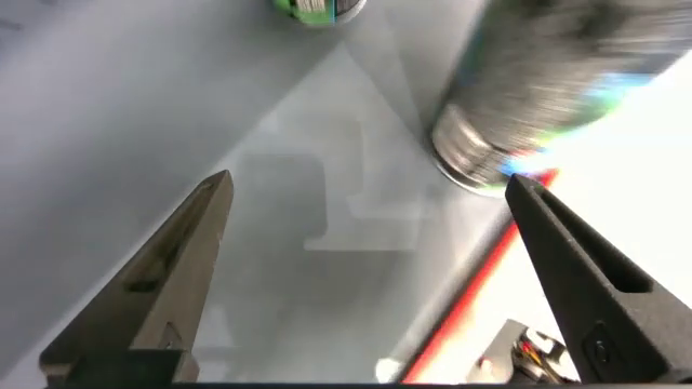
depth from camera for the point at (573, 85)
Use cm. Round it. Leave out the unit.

10

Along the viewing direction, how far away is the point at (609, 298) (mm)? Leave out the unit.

77

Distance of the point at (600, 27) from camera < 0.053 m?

no

